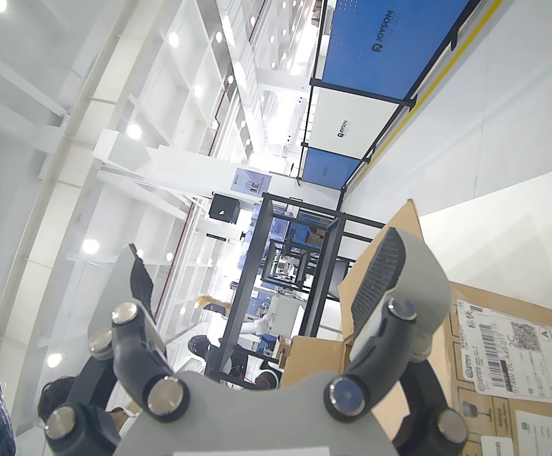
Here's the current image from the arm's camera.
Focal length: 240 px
> Give me the depth of point x=24, y=271. Use m. Number only.
3.06
> Guess how far point x=490, y=20 is from the lens. Use m. Number only.
1.49
> closest to cam between point x=12, y=245 and point x=74, y=405?
point x=74, y=405
> Point x=40, y=277 — depth in m? Number only.
3.03
